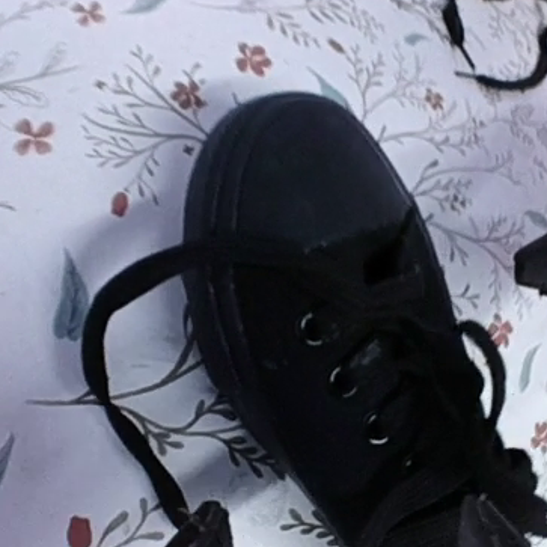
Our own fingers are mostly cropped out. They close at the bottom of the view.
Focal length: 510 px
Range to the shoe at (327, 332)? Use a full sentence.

In this image, the depth of the shoe at (327, 332) is roughly 13.1 cm.

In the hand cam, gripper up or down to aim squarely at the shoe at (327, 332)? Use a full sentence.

To line up on the shoe at (327, 332), the camera view shows the gripper should go up.

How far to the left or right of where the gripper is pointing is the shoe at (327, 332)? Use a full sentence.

The left-right offset of the shoe at (327, 332) with respect to the end effector is 0.5 cm to the left.

